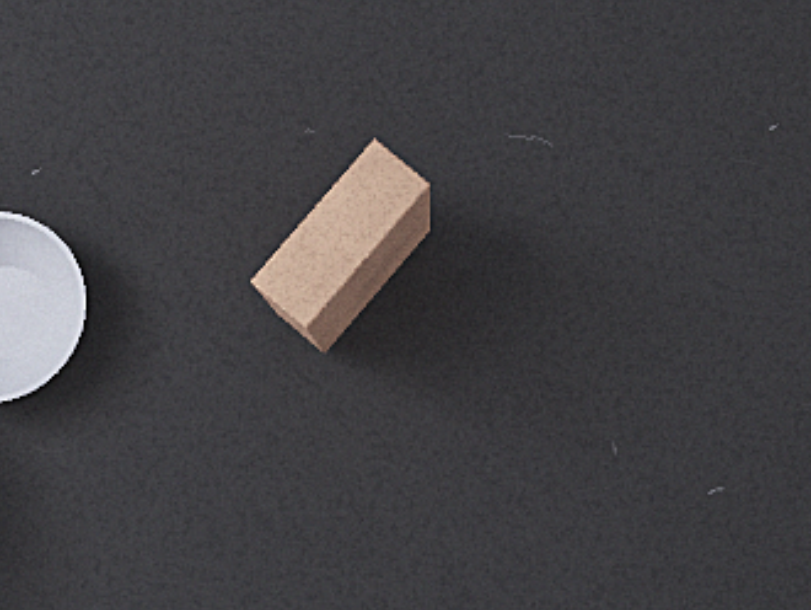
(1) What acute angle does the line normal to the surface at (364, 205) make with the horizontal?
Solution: about 90 degrees
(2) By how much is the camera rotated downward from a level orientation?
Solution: about 83 degrees
